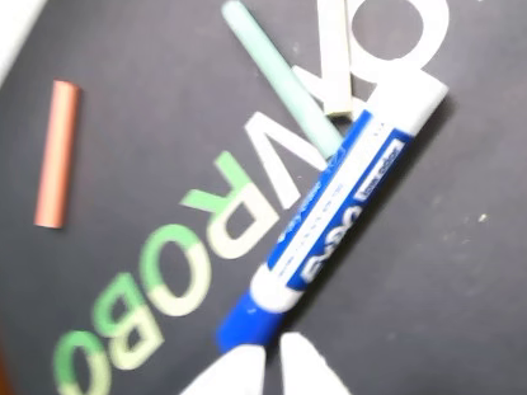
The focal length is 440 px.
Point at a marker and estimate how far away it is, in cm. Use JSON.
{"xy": [404, 100], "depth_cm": 12.9}
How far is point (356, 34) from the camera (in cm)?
15.8
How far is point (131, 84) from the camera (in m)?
0.224
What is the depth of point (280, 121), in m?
0.173
